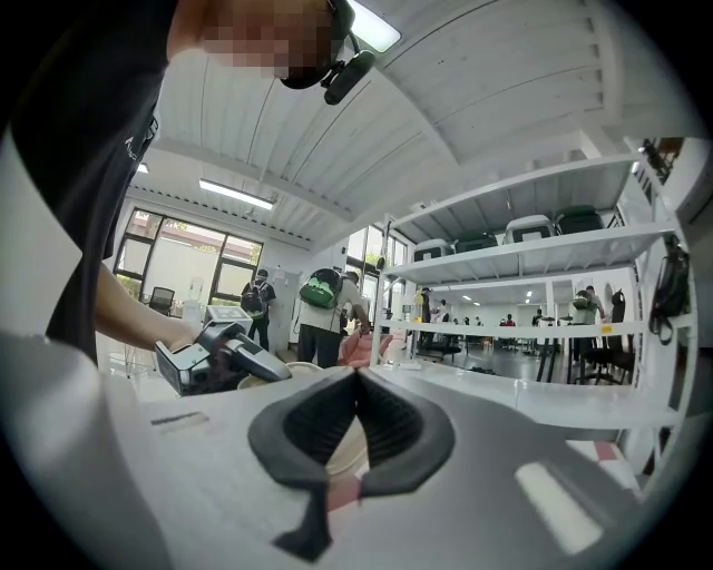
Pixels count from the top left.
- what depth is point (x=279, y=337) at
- 3534 mm
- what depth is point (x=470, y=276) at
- 1312 mm
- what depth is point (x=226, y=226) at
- 3490 mm
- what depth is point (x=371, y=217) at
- 2867 mm
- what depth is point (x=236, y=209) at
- 3246 mm
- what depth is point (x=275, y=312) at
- 3557 mm
